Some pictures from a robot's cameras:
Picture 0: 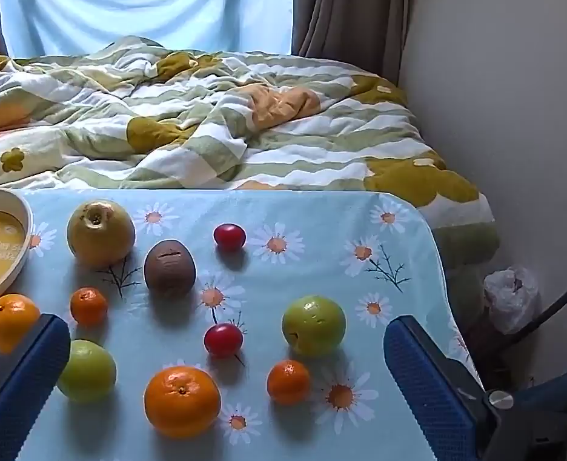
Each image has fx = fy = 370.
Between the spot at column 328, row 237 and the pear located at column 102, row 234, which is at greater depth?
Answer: The spot at column 328, row 237 sits farther back.
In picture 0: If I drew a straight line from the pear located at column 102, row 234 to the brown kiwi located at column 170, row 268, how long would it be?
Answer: 0.077 meters or so.
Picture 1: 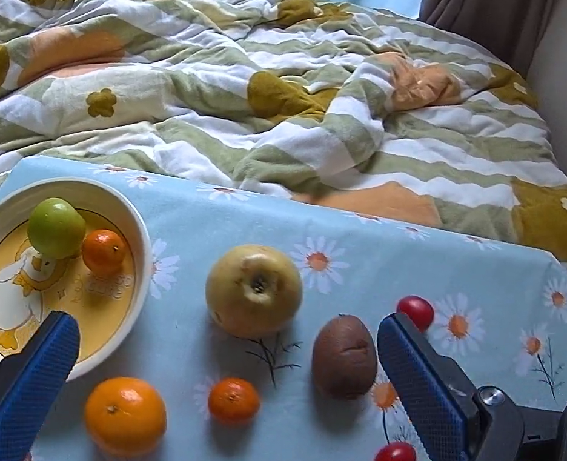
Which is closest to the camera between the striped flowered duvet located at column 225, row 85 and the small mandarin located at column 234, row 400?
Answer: That would be the small mandarin.
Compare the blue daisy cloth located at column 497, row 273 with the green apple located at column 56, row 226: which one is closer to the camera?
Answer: That's the green apple.
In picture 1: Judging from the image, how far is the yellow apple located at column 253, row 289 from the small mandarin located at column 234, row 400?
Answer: Roughly 0.078 meters.
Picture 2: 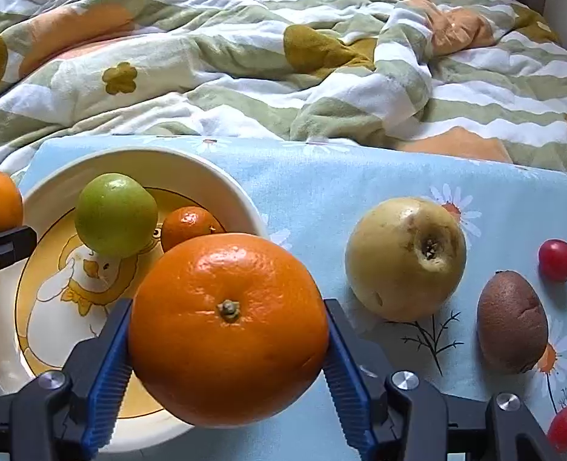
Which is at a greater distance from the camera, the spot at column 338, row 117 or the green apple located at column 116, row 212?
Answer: It would be the spot at column 338, row 117.
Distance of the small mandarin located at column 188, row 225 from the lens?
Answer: It's about 0.207 meters away.
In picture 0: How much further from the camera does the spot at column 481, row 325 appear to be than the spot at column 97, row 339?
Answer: Approximately 0.472 meters.
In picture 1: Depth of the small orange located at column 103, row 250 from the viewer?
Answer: I'd estimate 0.272 meters.
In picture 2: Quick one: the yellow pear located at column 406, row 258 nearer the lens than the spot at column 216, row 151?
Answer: yes
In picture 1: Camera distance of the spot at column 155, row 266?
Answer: It's about 0.311 meters away.
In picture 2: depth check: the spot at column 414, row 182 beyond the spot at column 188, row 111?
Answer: no
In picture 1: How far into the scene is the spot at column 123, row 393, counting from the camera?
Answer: I'd say 0.211 meters.
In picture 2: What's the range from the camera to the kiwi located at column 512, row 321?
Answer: Looks like 0.186 meters.
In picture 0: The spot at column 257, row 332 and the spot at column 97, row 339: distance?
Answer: That's roughly 0.149 meters.
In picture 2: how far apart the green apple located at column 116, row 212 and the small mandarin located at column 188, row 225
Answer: Around 0.043 meters.
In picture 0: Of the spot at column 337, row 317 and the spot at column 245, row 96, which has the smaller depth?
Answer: The spot at column 337, row 317, by the look of it.
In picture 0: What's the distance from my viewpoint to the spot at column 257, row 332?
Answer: Close to 0.336 meters.
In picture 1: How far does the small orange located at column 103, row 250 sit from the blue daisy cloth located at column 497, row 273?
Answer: Close to 0.377 meters.
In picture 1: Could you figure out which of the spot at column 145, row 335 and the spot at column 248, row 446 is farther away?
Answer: The spot at column 145, row 335 is deeper.
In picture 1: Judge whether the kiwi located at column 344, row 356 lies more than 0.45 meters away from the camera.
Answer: no
